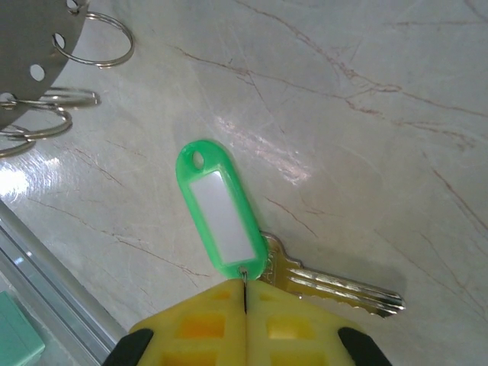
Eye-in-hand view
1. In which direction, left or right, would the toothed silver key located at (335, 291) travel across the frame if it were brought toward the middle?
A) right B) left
B)
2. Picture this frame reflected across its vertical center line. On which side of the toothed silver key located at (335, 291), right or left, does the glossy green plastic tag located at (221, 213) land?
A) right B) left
A)
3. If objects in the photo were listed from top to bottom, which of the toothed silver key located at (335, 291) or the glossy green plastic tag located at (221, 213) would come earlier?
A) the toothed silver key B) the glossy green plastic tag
B)
